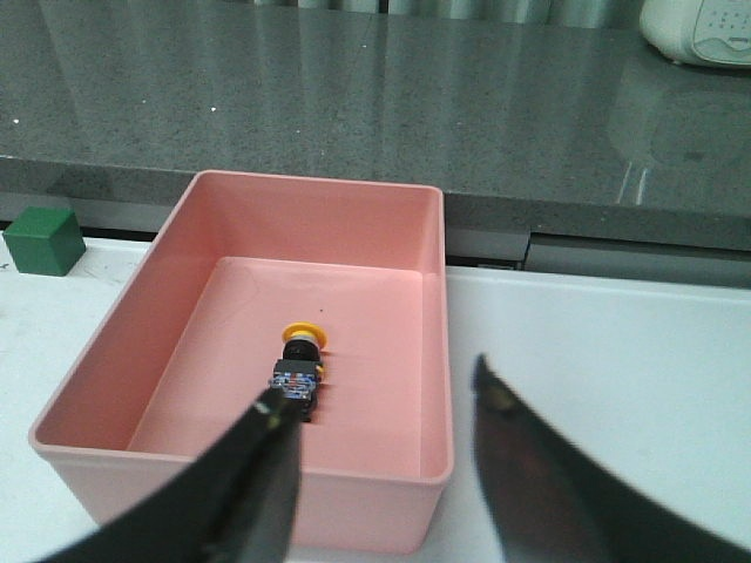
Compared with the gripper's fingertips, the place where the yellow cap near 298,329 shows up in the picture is higher.
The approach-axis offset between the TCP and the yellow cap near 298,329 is 13.3 inches.
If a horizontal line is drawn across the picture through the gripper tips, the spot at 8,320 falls above it.
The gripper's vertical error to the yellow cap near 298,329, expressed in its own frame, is 5.8 inches down.
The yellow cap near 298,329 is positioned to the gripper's left.
